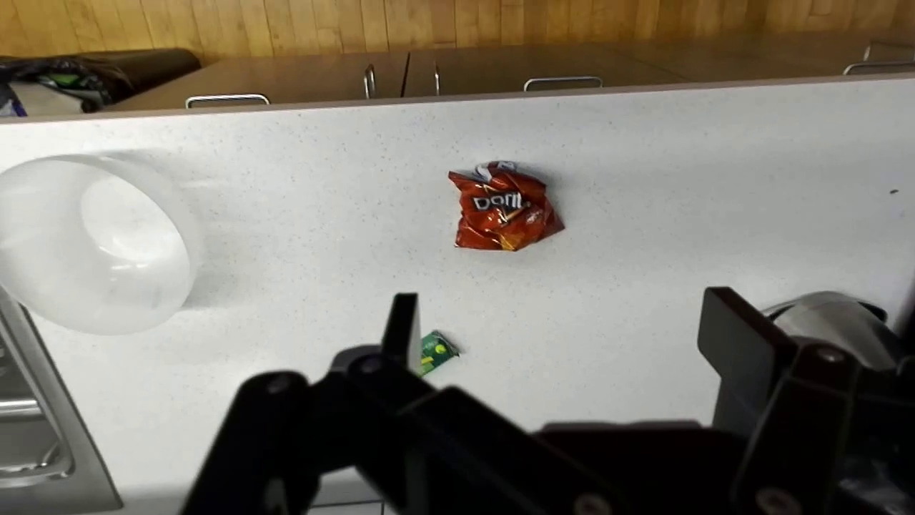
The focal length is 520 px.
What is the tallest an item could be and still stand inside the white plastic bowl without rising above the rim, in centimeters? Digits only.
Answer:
8.6
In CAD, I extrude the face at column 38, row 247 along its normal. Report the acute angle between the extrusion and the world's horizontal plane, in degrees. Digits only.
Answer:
21
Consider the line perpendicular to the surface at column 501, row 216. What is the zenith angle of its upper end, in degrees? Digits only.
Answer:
25
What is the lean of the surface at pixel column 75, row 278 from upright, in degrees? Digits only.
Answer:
23
